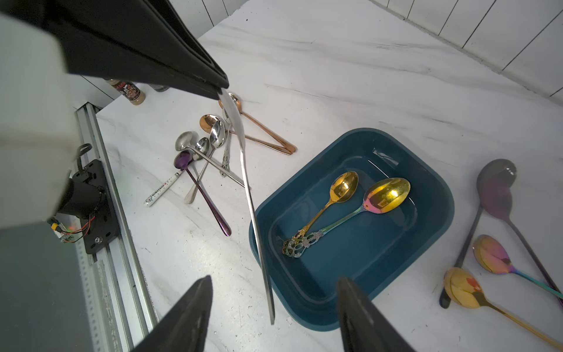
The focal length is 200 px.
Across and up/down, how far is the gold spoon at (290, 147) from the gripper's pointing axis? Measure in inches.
The gripper should go 1.2 inches to the right and 1.3 inches down.
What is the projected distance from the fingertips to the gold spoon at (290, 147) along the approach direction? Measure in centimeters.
29.6 centimeters ahead.
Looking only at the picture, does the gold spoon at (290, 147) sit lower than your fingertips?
No.
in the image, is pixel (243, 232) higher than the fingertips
Yes.
